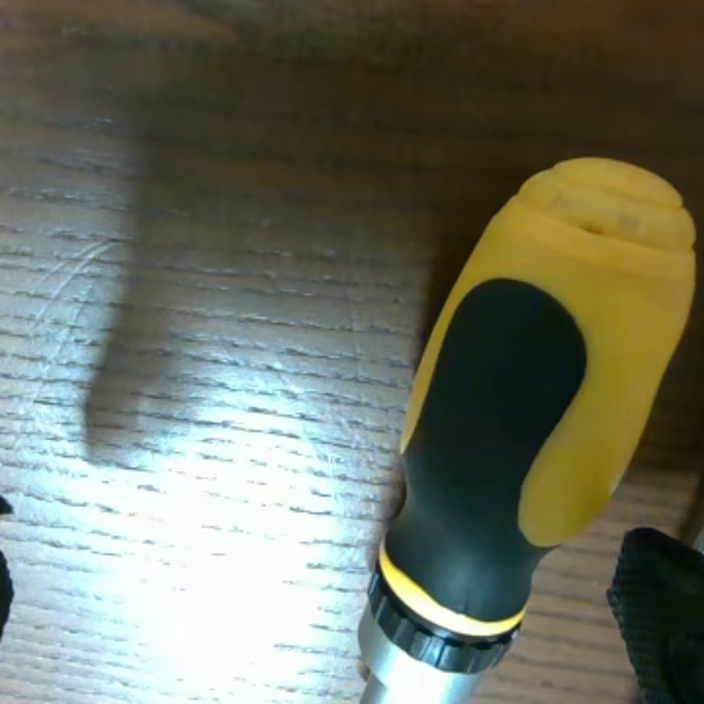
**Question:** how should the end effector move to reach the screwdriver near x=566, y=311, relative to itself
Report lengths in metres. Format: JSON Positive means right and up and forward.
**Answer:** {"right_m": 0.030, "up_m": 0.045, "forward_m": -0.005}

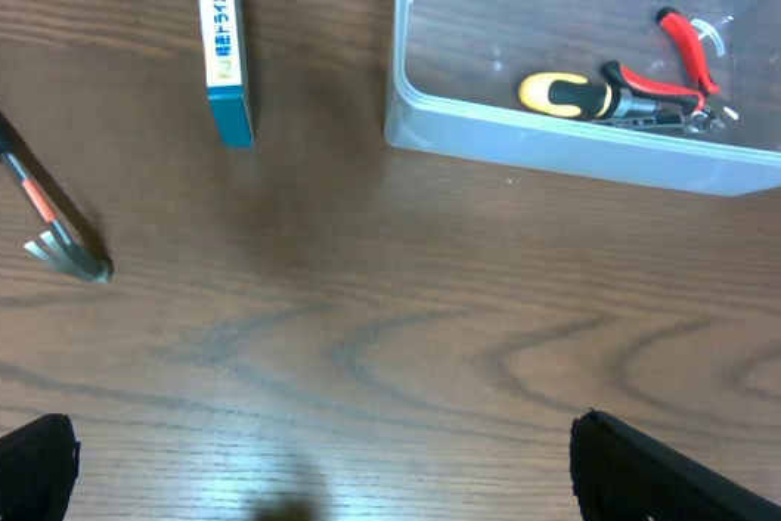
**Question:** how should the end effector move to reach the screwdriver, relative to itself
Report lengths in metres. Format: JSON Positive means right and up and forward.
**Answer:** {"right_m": 0.163, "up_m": 0.031, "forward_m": 0.296}

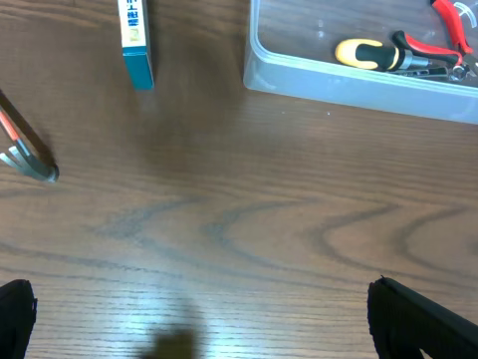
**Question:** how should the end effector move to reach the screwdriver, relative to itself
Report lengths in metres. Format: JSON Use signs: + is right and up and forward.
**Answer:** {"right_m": 0.165, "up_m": 0.041, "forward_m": 0.295}

